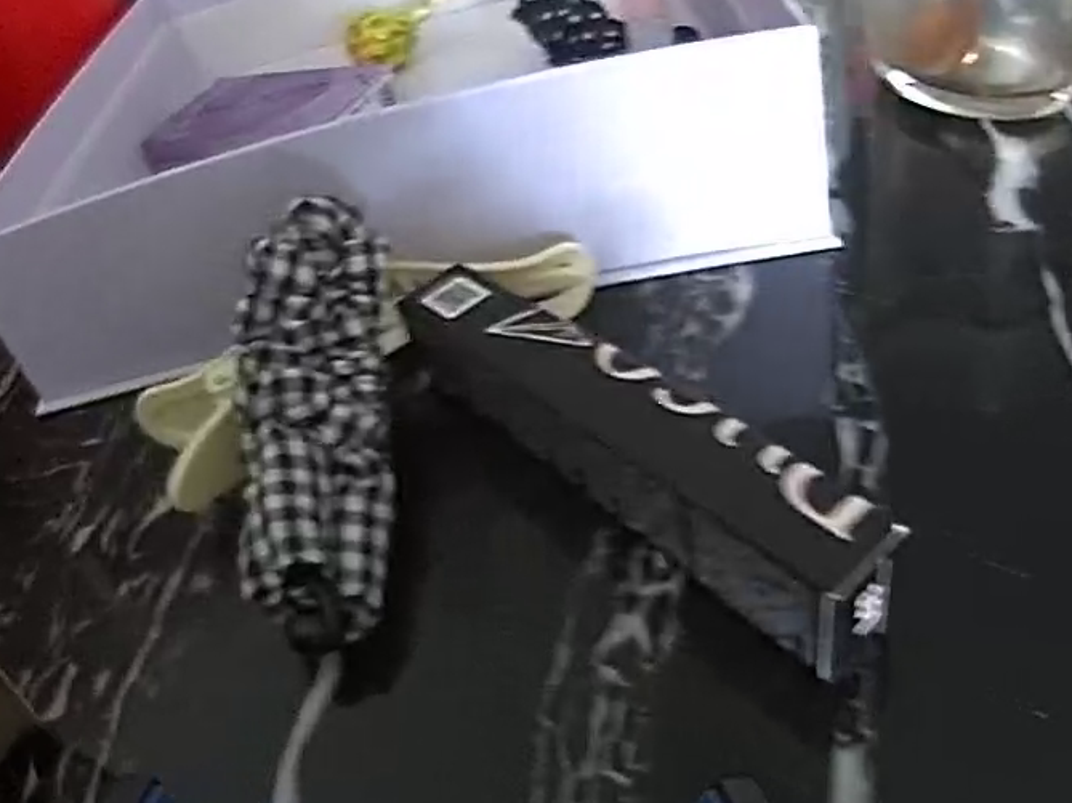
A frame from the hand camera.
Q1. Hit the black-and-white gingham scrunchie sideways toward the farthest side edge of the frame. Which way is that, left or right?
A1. Right.

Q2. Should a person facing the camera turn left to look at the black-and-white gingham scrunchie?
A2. No.

